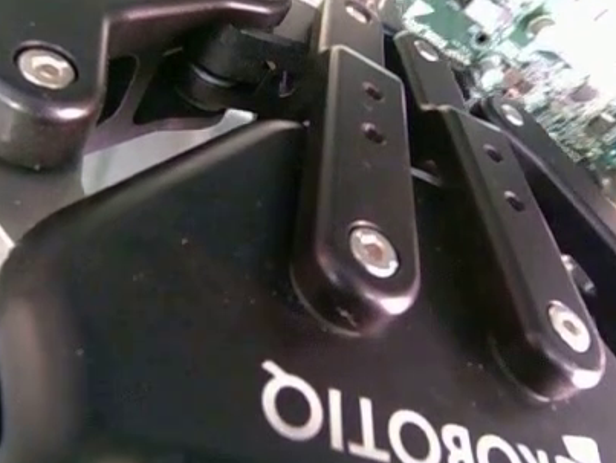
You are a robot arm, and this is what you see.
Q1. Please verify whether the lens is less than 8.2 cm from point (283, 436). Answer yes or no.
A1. Yes

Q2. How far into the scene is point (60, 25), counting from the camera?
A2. Approximately 8.9 cm

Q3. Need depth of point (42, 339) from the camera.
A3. Approximately 6.0 cm

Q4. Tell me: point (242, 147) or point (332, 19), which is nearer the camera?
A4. Point (242, 147)

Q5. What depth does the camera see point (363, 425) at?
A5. Approximately 7.0 cm

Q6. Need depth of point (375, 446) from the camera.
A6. Approximately 6.9 cm

